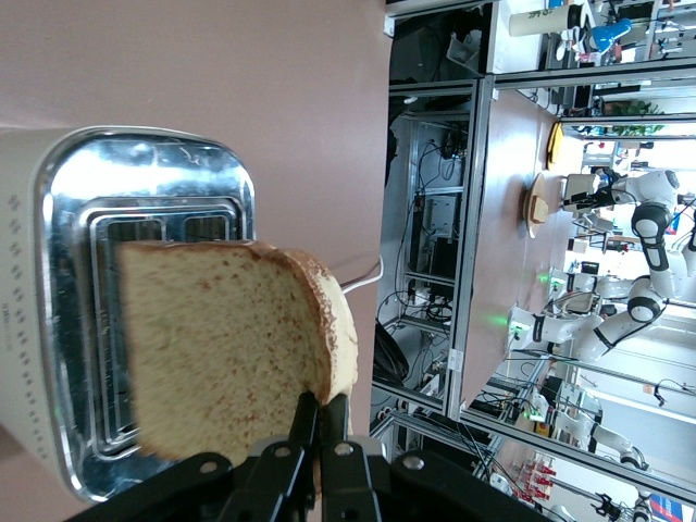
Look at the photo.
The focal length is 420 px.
What's the camera's distance to pixel (367, 218)? -> Roughly 31.2 inches
How far is pixel (367, 218) away from the bread @ (223, 348)? -> Roughly 25.0 inches
what is distance of the bread @ (223, 348) to the camera -> Roughly 6.9 inches
